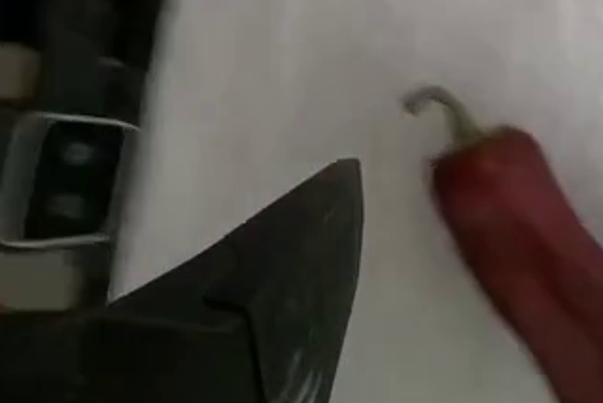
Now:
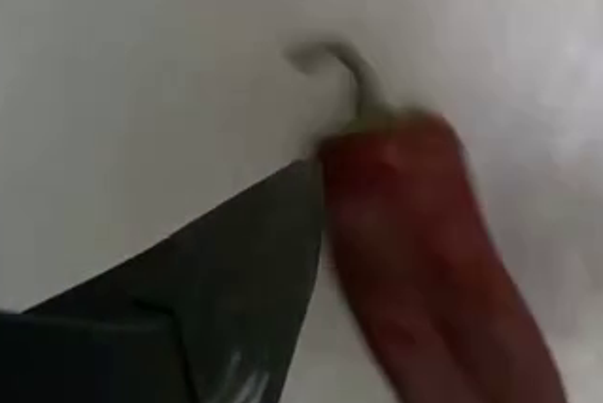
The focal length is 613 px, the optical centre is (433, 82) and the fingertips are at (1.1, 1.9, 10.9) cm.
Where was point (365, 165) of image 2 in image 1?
[467, 176]
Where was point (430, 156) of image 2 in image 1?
[515, 159]
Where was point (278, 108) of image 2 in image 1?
[398, 143]
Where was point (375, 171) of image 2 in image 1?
[476, 179]
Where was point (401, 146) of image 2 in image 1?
[492, 157]
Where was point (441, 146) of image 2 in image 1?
[524, 152]
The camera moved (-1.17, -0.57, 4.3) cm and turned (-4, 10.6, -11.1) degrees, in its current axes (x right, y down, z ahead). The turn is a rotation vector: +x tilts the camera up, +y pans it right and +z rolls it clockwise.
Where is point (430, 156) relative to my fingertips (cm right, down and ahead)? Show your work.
Match in image 1: (515, 159)
Lens distortion: small
Corrected for the turn = (515, 159) rotated by (4, -10.6, 11.1) degrees = (390, 119)
Disparity in x = 390 - 430 = -40 px
Pixels from centre = 390 - 433 = -43 px
Depth = (focal length · move right - pixels from centre · move ahead) / disparity = (613 · (-1.17) - (-43) · 4.3) / (-40) = (-717.21 - (-184.9)) / (-40) = -532.31 / (-40) = 13.3 cm
Right of the camera = (x - centre x) · depth / focal length = (430 - 433) · 13.3 / 613 = -0.1 cm
Down from the camera = (y - centre y) · depth / focal length = (156 - 82) · 13.3 / 613 = 1.6 cm
Offset = (right, down, depth) - fingertips = (-0.1, 1.6, 13.3) - (1.1, 1.9, 10.9) = (-1.2, -0.3, 2.4) cm
Between the fingers? no
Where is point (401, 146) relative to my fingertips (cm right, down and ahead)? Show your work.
Match in image 1: (492, 157)
Lens distortion: small
Corrected for the turn = (492, 157) rotated by (4, -10.6, 11.1) degrees = (368, 113)
Disparity in x = 368 - 401 = -33 px
Pixels from centre = 368 - 433 = -65 px
Depth = (focal length · move right - pixels from centre · move ahead) / disparity = (613 · (-1.17) - (-65) · 4.3) / (-33) = (-717.21 - (-279.5)) / (-33) = -437.71 / (-33) = 13.3 cm
Right of the camera = (x - centre x) · depth / focal length = (401 - 433) · 13.3 / 613 = -0.7 cm
Down from the camera = (y - centre y) · depth / focal length = (146 - 82) · 13.3 / 613 = 1.4 cm
Offset = (right, down, depth) - fingertips = (-0.7, 1.4, 13.3) - (1.1, 1.9, 10.9) = (-1.8, -0.5, 2.4) cm
Between the fingers? no
